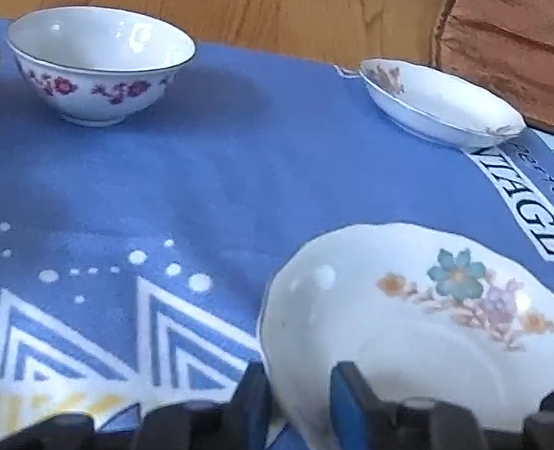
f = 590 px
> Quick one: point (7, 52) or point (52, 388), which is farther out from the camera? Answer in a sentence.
Of point (52, 388) and point (7, 52), the camera is farther from point (7, 52).
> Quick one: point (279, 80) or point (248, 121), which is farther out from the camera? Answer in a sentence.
Of point (248, 121) and point (279, 80), the camera is farther from point (279, 80).
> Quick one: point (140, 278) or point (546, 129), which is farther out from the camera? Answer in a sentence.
Of point (546, 129) and point (140, 278), the camera is farther from point (546, 129).
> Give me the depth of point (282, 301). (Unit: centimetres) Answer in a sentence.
The camera's distance to point (282, 301) comes out to 17.5 cm.
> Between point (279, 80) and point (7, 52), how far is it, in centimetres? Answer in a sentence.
Point (7, 52) and point (279, 80) are 16.9 cm apart.
